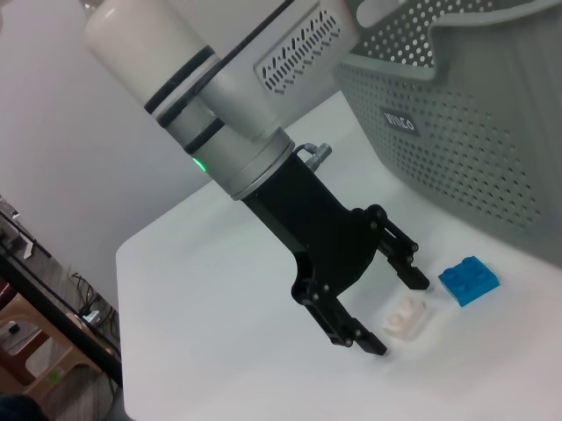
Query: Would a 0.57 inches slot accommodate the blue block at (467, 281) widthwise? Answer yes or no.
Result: No
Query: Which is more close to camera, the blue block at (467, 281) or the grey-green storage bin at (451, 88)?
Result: The grey-green storage bin
